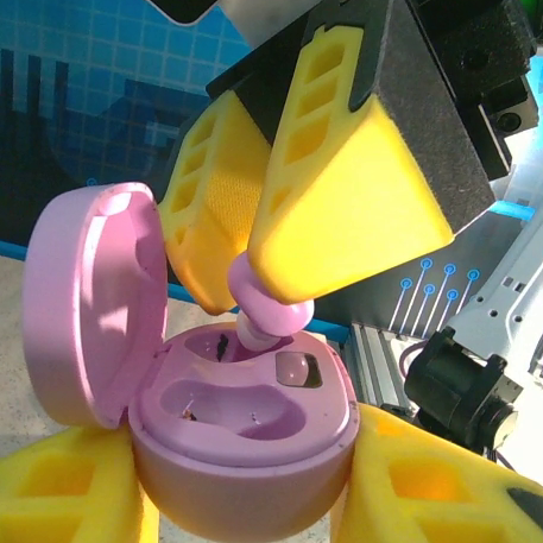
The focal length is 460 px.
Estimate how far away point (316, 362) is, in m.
0.090
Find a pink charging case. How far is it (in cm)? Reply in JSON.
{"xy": [270, 401], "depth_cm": 8.1}
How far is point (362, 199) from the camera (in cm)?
8.7
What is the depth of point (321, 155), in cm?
8.7
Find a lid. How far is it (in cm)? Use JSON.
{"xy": [73, 362], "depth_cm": 6.1}
